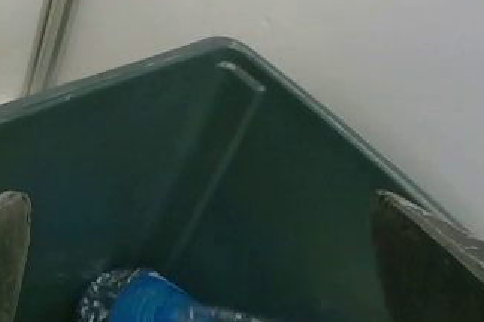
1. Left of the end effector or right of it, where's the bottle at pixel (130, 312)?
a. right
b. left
b
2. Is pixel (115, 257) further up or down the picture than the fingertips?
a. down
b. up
a
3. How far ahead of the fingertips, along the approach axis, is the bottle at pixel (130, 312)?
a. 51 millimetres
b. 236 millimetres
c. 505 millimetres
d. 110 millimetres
d
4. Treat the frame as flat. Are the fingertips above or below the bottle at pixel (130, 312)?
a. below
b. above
b
